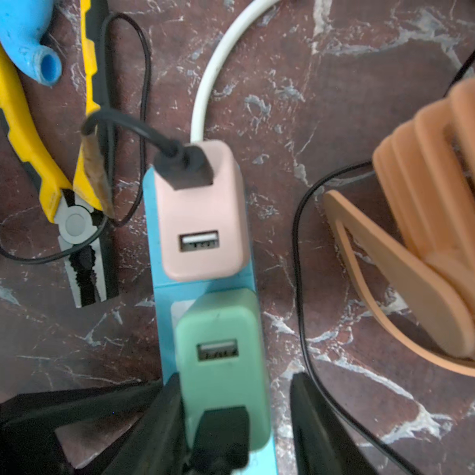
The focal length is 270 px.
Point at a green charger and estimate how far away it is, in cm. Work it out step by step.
Pixel: (217, 330)
Edge pixels: (179, 377), (265, 367)
Span in the image = √((265 − 179)² + (377 − 367)²) = 87 px
Physical span ≈ 2.7 cm
Depth = focal length × physical span ÷ span in the image = 270 × 2.7 ÷ 87 = 8.4 cm
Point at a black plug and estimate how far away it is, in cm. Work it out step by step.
Pixel: (186, 170)
Edge pixels: (155, 168), (208, 160)
Span in the image = √((208 − 155)² + (168 − 160)²) = 54 px
Physical span ≈ 1.5 cm
Depth = focal length × physical span ÷ span in the image = 270 × 1.5 ÷ 54 = 7.5 cm
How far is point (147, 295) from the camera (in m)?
0.16
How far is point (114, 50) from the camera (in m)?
0.17
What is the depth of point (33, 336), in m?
0.17
